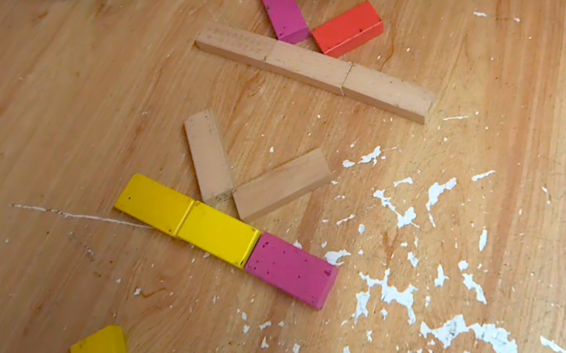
From the viewpoint of this photo, the magenta block located at (285, 13) is 41.0 cm away.
Point (193, 149) lies at roughly 38.3 cm from the camera.
Comparing point (272, 320) and the red block located at (347, 27), the smaller distance from the camera belongs to point (272, 320).
Point (272, 320) and the magenta block located at (285, 13) are 25.0 cm apart.
